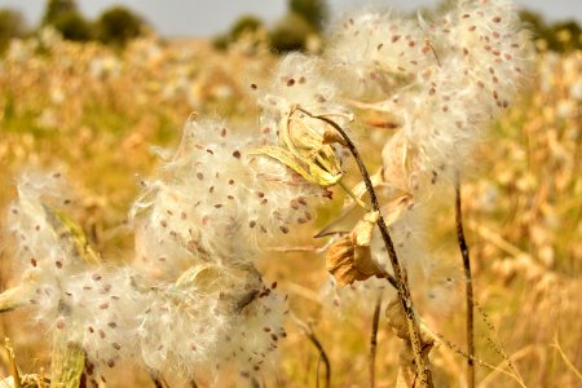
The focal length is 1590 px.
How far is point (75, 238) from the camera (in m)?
1.35
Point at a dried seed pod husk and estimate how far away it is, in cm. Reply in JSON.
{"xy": [304, 150], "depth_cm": 121.4}
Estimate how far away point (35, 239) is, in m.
1.36
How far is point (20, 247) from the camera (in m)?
1.38
